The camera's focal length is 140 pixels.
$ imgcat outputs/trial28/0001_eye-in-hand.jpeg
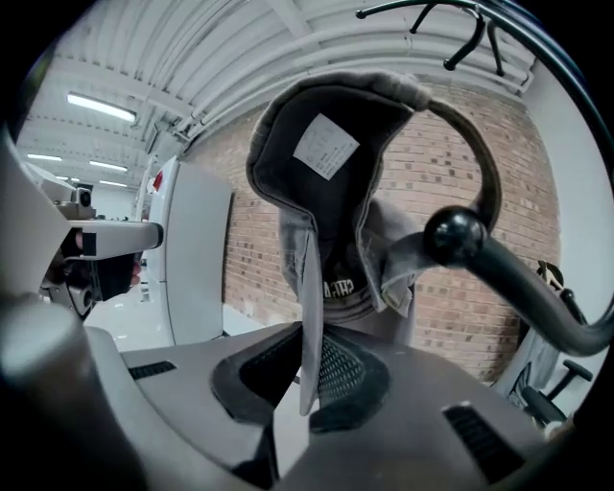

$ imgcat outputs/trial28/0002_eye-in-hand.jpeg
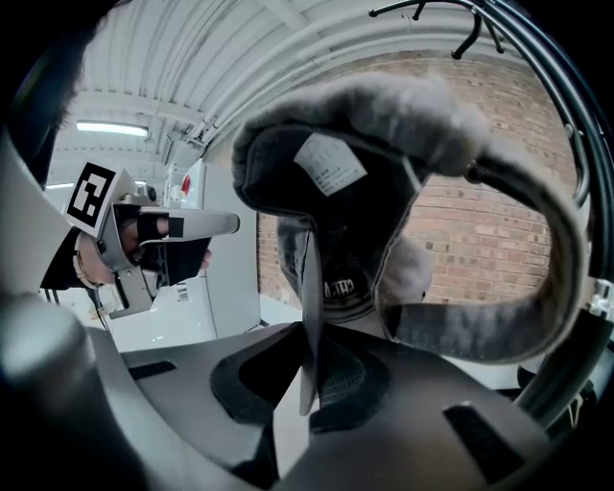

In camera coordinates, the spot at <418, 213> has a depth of 65.9 cm.
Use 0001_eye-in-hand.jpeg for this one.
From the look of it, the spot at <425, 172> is 61.0 cm from the camera.
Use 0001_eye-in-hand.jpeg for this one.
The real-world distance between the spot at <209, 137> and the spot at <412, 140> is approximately 248.5 cm.
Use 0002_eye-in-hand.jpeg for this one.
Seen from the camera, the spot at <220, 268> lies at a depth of 101.8 cm.
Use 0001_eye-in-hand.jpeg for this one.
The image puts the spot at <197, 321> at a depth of 96.9 cm.
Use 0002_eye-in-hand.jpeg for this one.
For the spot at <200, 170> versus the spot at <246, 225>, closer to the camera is the spot at <200, 170>.
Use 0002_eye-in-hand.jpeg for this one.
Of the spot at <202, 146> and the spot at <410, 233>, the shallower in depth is the spot at <410, 233>.
